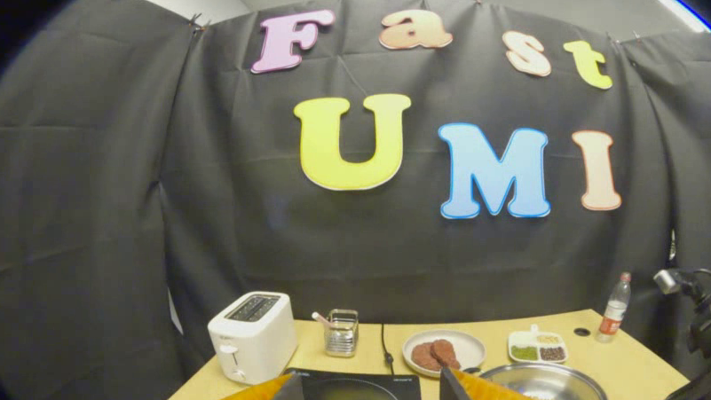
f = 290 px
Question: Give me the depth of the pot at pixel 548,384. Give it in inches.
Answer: 14.1 inches.

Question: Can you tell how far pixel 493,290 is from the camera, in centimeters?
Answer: 78.2 centimeters.

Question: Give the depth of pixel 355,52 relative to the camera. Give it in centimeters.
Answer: 81.8 centimeters.

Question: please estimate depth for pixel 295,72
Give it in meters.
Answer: 0.839 meters.

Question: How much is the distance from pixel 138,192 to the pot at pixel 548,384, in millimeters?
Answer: 1252 millimeters.

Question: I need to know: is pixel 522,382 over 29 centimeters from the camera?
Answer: Yep.

